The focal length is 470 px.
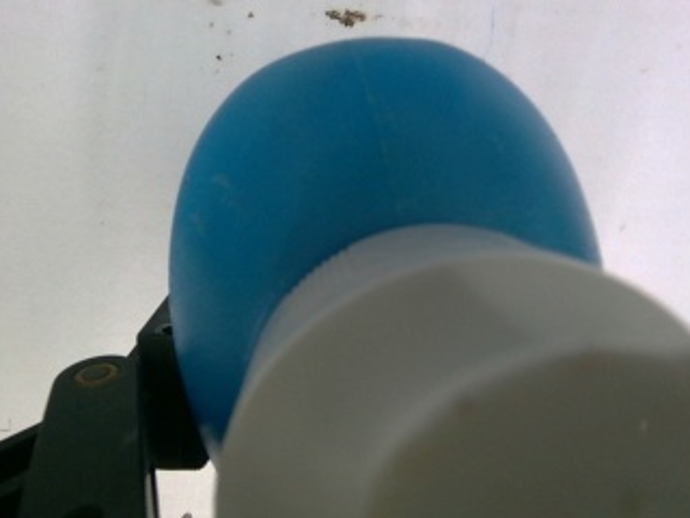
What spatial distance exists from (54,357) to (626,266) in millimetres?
276

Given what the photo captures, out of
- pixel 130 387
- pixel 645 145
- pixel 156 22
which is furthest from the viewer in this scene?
pixel 645 145

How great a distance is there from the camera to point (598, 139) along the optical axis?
0.706ft

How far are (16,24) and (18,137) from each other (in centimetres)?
4.5

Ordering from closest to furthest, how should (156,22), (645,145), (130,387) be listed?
(130,387)
(156,22)
(645,145)

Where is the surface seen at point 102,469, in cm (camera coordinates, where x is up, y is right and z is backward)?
(-2.8, -3.3, -6.2)

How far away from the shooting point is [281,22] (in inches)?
7.64

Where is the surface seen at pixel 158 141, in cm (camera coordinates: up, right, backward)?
(5.1, -8.1, -19.9)

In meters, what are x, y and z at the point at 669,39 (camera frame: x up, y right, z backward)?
(0.095, 0.141, -0.209)

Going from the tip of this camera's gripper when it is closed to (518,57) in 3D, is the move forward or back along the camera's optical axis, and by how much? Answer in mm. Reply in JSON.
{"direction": "forward", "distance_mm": 92}

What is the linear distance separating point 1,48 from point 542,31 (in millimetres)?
228

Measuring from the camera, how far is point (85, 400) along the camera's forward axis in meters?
0.076

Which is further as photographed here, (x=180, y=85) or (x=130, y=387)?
(x=180, y=85)

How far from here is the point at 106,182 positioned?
0.201 metres

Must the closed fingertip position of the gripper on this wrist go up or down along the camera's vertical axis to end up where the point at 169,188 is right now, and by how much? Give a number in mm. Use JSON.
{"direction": "up", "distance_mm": 37}

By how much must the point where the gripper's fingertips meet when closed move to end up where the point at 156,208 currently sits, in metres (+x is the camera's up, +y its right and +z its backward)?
(0.029, -0.088, -0.092)

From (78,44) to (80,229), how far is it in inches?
3.07

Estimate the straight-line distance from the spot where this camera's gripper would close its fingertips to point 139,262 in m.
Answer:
0.138

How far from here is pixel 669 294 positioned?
234 millimetres

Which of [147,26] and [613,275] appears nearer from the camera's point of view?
[147,26]

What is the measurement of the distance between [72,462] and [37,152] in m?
0.180

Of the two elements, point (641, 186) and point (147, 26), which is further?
point (641, 186)

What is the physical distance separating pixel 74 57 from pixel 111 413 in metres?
0.176

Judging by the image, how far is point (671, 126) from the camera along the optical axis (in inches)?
8.54

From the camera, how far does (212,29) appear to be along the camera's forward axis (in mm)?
192

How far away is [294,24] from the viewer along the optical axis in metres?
0.195

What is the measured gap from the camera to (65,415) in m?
0.072
